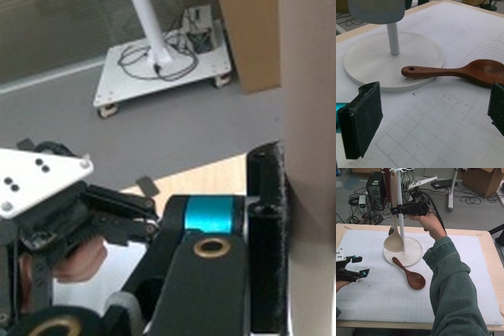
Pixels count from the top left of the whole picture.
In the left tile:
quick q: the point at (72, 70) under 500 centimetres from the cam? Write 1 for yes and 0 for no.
1
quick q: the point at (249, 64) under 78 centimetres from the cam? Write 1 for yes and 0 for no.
0
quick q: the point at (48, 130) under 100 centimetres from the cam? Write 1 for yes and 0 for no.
0
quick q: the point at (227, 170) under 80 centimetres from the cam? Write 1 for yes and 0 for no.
1
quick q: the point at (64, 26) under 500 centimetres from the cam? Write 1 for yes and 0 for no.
1
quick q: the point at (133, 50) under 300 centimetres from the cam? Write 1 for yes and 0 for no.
1
